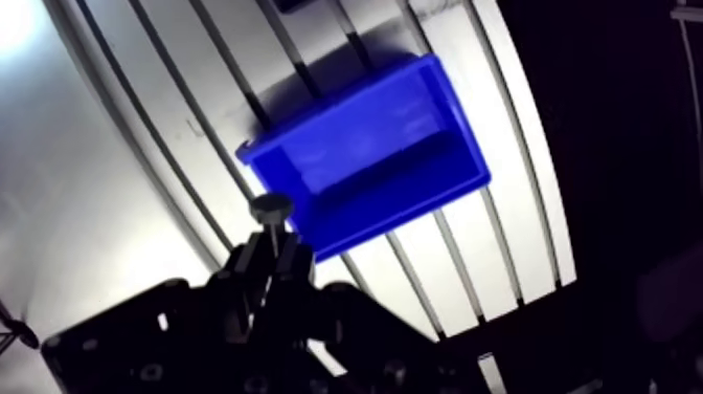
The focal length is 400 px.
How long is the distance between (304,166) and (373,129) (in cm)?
6.8

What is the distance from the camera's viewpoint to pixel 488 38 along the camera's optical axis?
0.30 m

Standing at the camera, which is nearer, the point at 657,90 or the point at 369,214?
the point at 369,214

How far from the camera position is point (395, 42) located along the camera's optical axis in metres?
0.31

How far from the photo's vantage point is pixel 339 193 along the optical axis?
361 millimetres

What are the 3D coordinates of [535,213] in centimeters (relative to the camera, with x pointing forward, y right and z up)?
(37.2, 18.8, -0.5)

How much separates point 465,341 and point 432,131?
1500 mm

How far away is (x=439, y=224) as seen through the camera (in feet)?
1.26

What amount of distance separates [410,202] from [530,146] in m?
0.14

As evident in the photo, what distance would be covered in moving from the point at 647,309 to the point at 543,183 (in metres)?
1.14

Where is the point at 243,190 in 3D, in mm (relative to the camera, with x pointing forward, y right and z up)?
(368, -98, 17)

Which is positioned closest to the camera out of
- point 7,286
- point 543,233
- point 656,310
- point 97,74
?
point 97,74

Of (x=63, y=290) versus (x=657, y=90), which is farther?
(x=657, y=90)

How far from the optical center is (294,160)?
349 millimetres

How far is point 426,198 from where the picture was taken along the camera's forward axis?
0.970 feet

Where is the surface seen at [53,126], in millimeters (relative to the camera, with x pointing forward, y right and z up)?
(323, -300, 83)

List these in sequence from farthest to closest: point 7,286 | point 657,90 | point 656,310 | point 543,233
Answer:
point 656,310 → point 657,90 → point 7,286 → point 543,233

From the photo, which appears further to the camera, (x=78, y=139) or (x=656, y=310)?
(x=656, y=310)

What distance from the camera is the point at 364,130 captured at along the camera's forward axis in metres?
0.34

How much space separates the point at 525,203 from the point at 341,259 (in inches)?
7.54

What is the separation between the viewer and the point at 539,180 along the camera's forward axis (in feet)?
1.17

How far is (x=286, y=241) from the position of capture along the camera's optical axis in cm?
17.1

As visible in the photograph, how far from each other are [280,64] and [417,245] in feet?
0.69
